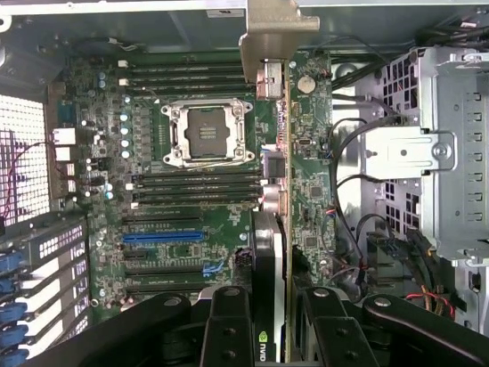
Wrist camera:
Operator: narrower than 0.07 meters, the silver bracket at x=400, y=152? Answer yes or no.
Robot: Yes.
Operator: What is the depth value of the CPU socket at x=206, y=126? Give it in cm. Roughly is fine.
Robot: 40 centimeters.
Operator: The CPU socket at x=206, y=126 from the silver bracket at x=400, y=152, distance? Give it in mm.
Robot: 205 millimeters.
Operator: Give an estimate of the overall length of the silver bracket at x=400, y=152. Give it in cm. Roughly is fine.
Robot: 9 centimeters.
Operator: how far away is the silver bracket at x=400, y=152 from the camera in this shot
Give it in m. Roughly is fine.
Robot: 0.33 meters.
